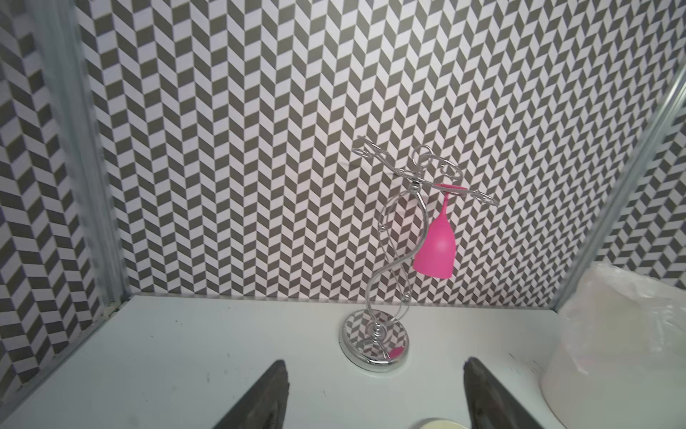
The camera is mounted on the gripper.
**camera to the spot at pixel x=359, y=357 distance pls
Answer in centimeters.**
45.2 cm

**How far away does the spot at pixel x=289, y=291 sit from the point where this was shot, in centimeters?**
57.4 cm

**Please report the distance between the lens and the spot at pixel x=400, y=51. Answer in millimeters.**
428 mm

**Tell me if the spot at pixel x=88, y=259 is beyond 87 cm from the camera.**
no

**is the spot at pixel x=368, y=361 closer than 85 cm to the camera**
yes

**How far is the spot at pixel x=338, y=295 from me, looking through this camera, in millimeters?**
602 mm

